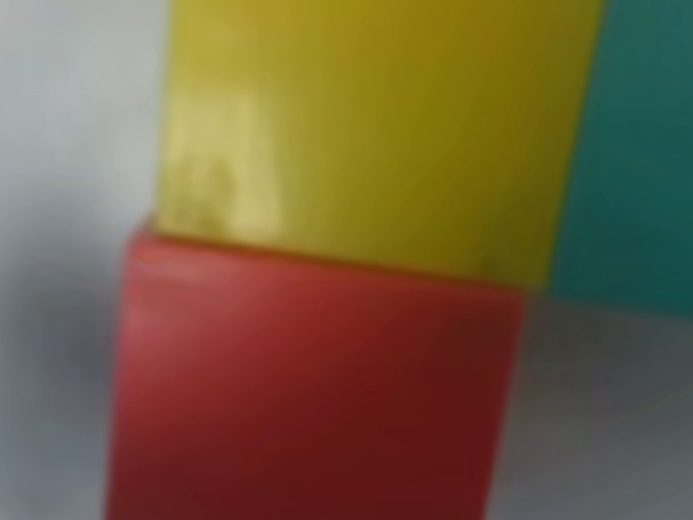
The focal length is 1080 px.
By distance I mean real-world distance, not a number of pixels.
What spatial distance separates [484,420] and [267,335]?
0.075ft

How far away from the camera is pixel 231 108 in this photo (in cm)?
10.6

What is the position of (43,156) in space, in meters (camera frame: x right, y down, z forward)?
(-0.041, -0.014, 0.143)

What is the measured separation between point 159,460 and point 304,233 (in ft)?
0.089

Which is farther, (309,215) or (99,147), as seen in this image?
(99,147)

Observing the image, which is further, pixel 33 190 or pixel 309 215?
pixel 33 190

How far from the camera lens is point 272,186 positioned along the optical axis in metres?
0.107

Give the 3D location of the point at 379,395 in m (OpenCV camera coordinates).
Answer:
(0.003, 0.013, 0.108)

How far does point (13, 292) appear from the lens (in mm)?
147

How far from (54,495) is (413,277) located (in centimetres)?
7.4

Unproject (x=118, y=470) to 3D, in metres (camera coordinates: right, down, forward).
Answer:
(-0.023, 0.021, 0.110)

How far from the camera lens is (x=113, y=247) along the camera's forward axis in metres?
0.146

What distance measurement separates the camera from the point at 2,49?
0.141 m

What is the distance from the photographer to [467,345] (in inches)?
4.19

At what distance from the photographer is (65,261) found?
0.480ft

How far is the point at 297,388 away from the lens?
108mm

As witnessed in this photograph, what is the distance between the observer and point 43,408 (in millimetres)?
151

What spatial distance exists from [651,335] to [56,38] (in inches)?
3.40

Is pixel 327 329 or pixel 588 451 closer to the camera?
pixel 327 329

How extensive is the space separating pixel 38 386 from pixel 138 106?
4.2cm
